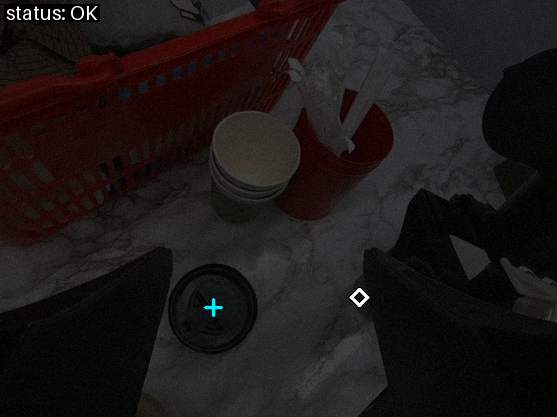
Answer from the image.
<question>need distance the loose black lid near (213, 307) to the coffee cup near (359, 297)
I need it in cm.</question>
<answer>~18.9 cm</answer>
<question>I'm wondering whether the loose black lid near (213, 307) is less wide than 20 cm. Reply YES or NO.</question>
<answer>YES</answer>
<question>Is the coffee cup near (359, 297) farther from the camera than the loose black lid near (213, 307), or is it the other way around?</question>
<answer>The coffee cup, by depth.</answer>
